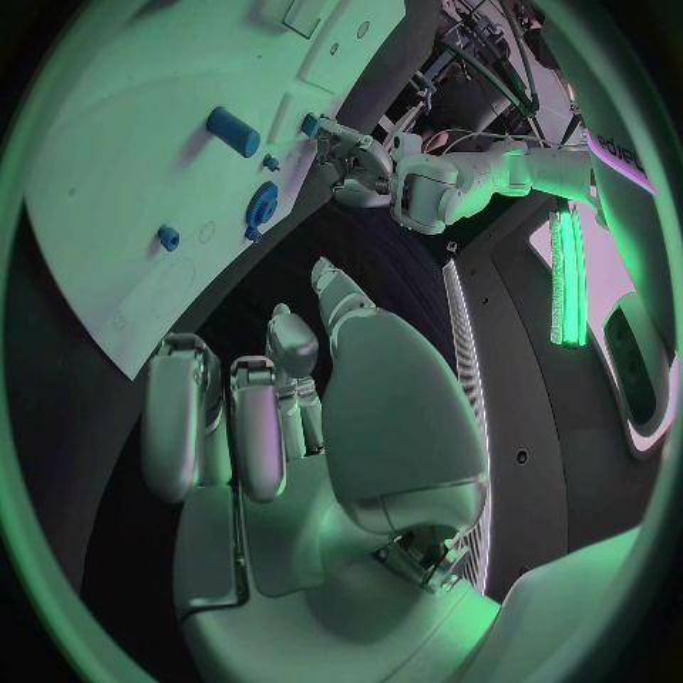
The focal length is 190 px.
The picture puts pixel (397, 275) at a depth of 1.51 metres.
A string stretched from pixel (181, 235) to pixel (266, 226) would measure 0.21 metres.
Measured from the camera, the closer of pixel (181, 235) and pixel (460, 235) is pixel (181, 235).
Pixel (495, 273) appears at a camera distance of 1.75 metres.
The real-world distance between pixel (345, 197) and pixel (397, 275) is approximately 1.34 metres.
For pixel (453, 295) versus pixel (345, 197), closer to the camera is pixel (345, 197).
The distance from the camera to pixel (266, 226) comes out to 0.32 metres.
